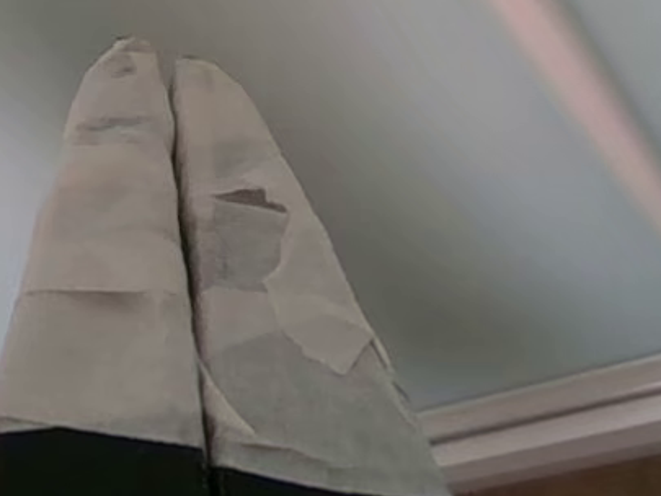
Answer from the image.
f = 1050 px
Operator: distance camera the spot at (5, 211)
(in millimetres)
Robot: ~448 millimetres
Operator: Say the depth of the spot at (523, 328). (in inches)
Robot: ~27.8 inches
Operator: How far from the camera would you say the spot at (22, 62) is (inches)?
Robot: ~13.7 inches
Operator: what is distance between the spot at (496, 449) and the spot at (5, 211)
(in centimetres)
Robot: ~55.4 centimetres
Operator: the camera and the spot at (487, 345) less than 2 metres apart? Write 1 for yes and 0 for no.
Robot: 1
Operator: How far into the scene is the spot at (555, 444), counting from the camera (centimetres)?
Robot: ~89.2 centimetres
